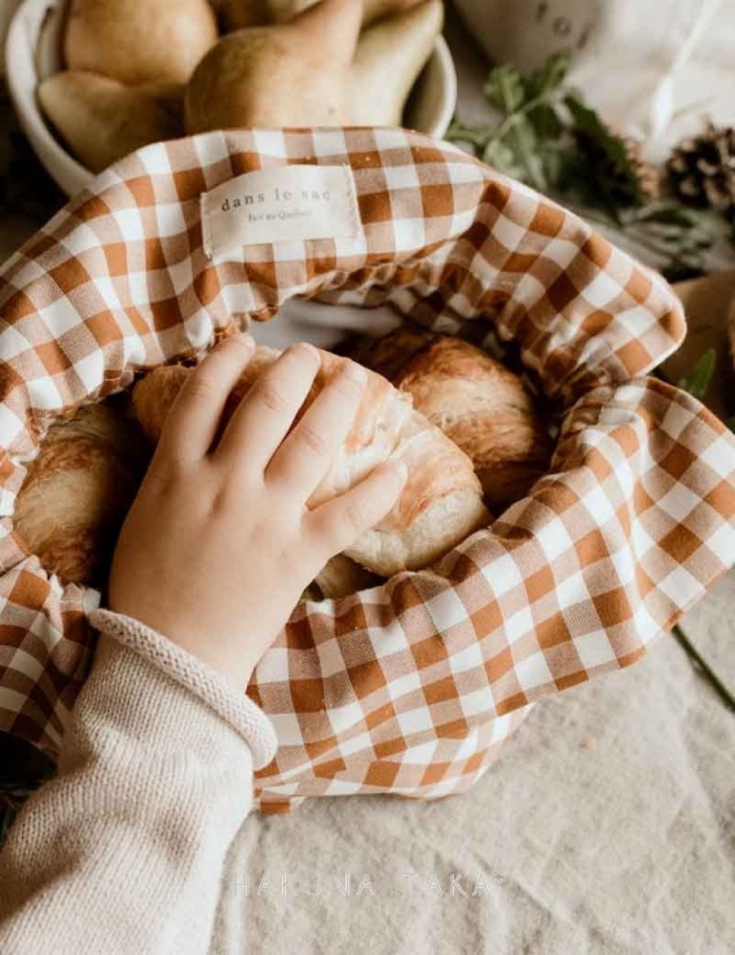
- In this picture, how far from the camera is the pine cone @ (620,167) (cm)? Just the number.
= 74
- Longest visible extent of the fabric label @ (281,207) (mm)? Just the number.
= 56
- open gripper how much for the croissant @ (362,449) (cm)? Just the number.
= 6
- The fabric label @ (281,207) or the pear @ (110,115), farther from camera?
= pear
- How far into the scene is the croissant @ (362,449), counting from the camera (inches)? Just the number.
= 21
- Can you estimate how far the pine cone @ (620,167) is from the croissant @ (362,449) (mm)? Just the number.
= 282
